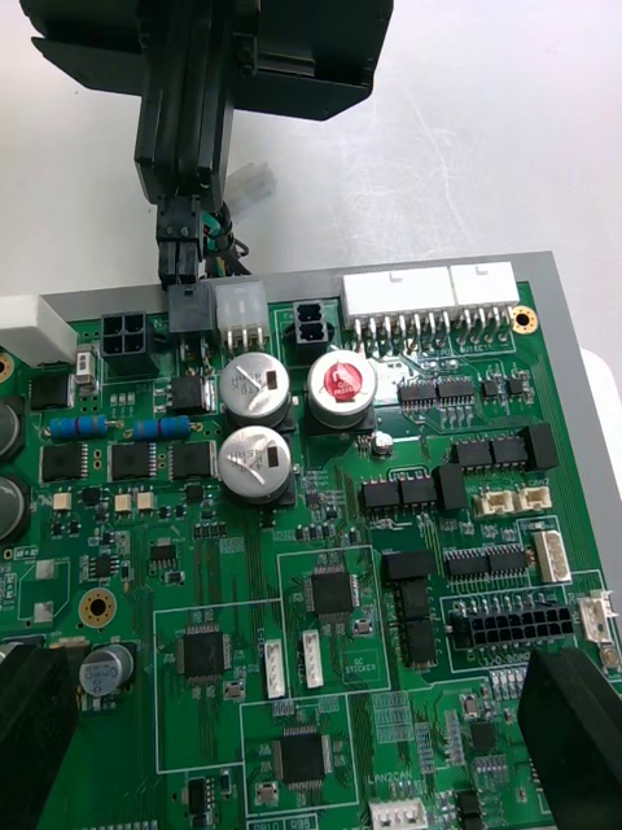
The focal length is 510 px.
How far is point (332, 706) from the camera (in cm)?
12.3
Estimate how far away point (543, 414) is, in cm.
14.4
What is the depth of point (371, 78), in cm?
17.5
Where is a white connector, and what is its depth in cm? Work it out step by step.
Position in the image: (551, 554)
Edges: (546, 531), (557, 581)
Size in pixels = √((557 − 546)² + (581 − 531)²) = 51 px
Real size ≈ 1.2 cm
Distance = focal length × real size ÷ size in pixels = 510 × 1.2 ÷ 51 = 12.0 cm
